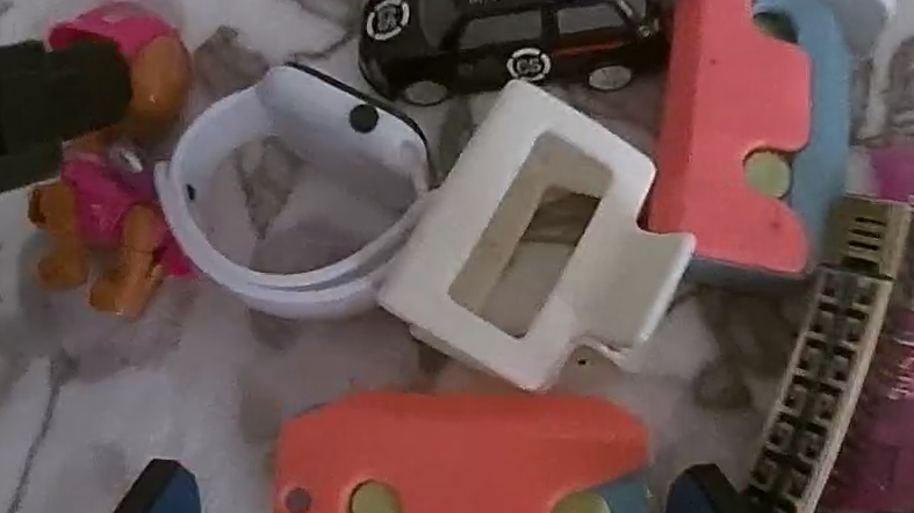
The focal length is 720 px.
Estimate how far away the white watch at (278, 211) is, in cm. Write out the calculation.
Physical size: about 4.6 cm
Opposite edges: (236, 295), (343, 84)
Size in pixels = sqrt((343 - 236)^2 + (295 - 84)^2) = 237 px
Distance from the camera = focal length * physical size / size in pixels = 720 * 4.6 / 237 = 14.0 cm
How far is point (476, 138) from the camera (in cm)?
13.1
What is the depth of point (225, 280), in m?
0.137
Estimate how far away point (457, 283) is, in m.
0.128
